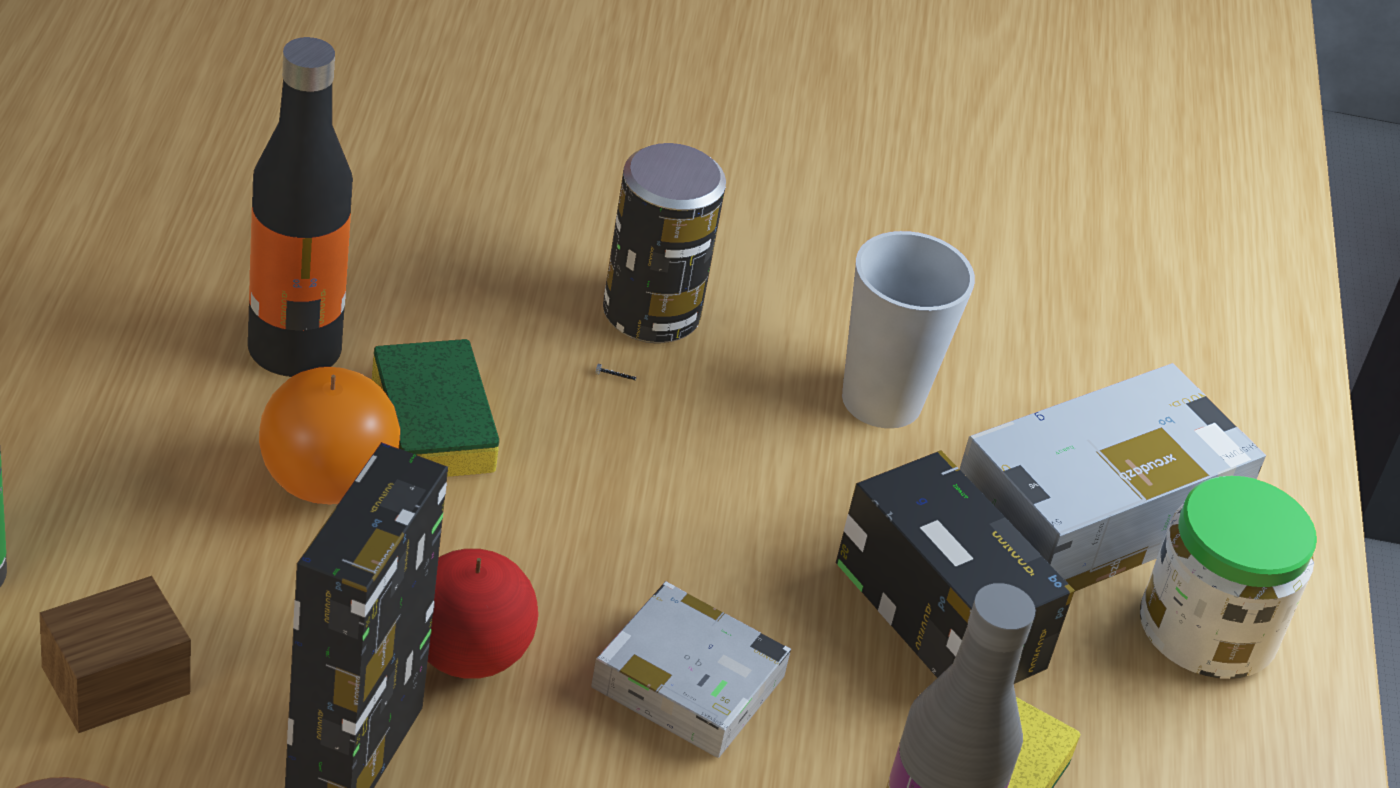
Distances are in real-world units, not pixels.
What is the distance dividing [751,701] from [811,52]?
0.673 m

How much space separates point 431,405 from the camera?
1.621 m

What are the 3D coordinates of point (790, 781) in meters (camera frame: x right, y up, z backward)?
(0.051, -0.218, -1.481)

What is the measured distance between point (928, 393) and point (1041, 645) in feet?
0.741

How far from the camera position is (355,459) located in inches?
60.71

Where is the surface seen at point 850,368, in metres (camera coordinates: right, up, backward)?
(0.097, 0.016, -1.692)

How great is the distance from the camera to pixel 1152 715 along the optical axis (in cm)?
155.7

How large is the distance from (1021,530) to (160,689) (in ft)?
1.708

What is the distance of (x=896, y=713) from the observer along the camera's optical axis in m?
1.530

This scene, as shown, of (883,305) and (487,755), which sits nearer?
(487,755)

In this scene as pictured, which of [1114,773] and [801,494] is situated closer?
[1114,773]

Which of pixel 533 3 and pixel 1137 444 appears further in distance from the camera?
pixel 533 3

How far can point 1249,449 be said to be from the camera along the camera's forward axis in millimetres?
1644

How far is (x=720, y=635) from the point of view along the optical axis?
1519 mm

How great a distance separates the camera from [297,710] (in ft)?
4.466

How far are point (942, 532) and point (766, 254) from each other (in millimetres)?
343

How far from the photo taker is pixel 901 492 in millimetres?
1563

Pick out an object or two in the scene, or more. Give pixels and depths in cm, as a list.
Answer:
- bottle [300,223]: 157.9 cm
- box [364,623]: 129.9 cm
